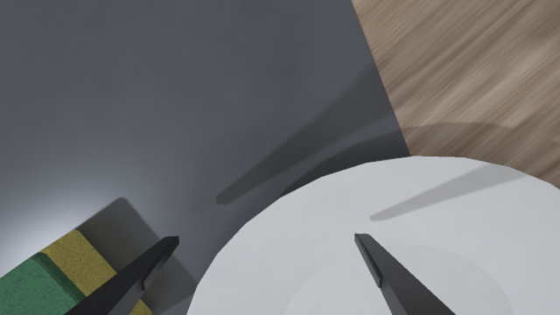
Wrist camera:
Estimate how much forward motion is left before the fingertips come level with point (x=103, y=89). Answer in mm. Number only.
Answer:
19
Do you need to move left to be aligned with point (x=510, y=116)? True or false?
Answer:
false
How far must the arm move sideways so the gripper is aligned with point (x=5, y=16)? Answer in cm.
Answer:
13.4 to the left
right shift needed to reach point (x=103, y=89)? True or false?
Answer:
false
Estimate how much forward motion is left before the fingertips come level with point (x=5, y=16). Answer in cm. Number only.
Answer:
1.9
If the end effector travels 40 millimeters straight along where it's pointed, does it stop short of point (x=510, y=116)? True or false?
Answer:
false
